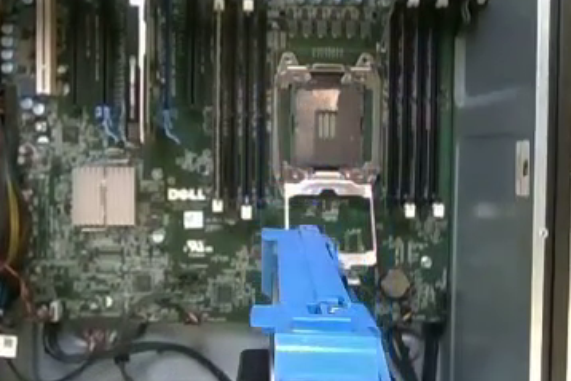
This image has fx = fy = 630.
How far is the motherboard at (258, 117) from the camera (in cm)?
45.1
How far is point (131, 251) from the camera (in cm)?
45.8
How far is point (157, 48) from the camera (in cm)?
40.7
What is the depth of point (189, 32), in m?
0.446
